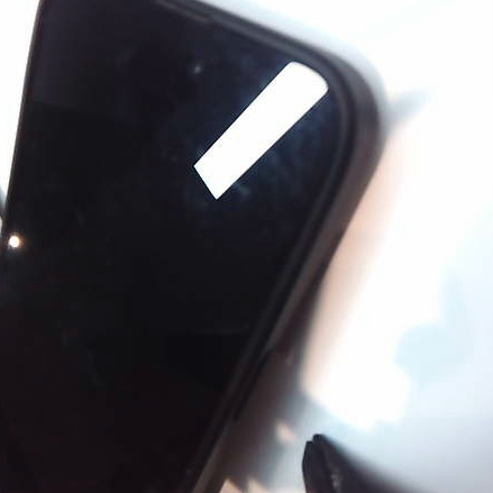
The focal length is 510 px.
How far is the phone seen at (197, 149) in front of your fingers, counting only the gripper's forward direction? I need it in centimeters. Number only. 2.2
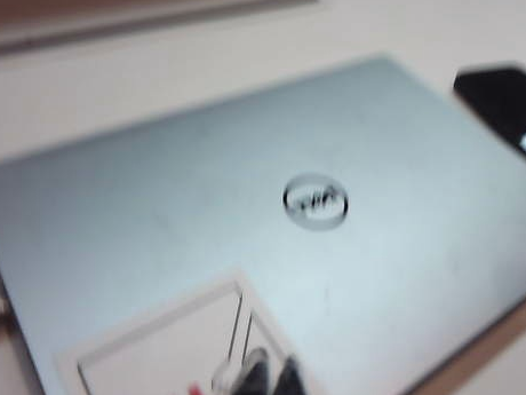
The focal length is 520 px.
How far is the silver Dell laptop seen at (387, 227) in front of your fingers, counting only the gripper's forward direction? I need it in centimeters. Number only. 19.1
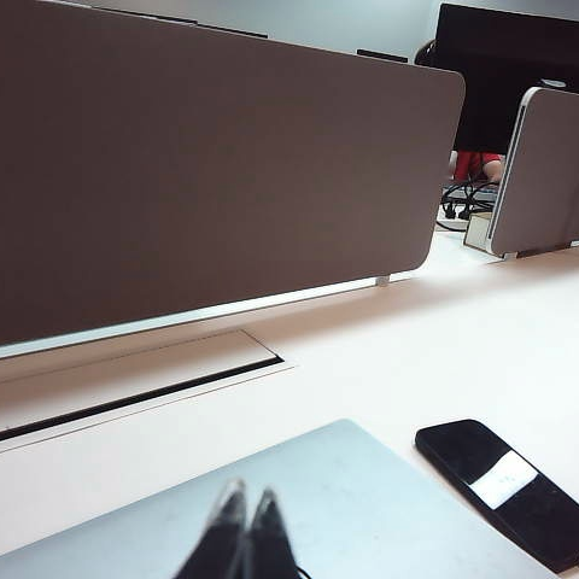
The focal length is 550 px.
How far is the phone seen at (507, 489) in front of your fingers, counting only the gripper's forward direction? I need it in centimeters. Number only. 26.0
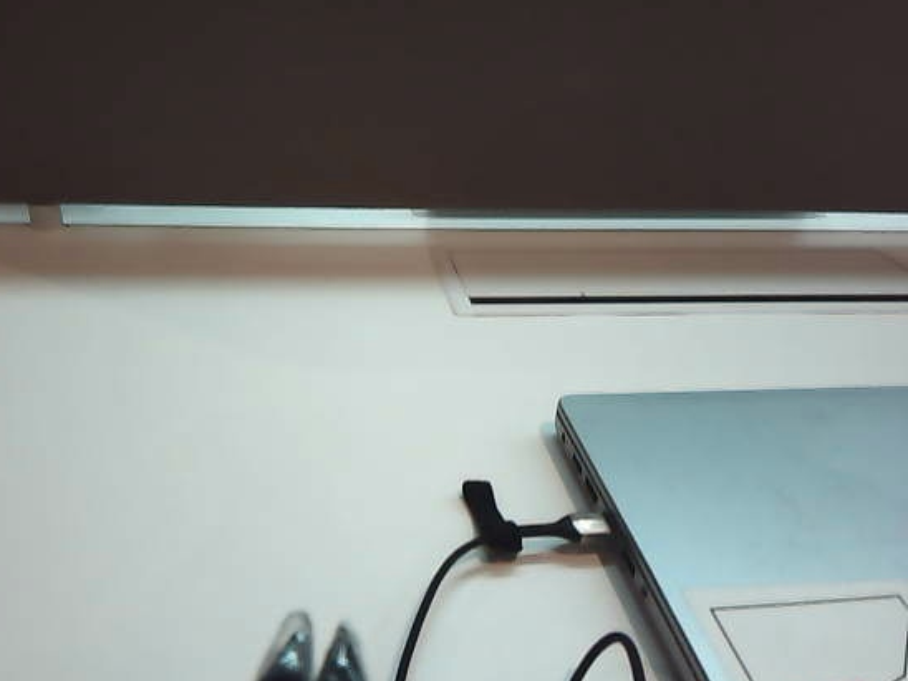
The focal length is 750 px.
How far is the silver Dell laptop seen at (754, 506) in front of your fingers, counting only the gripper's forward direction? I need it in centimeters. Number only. 19.1
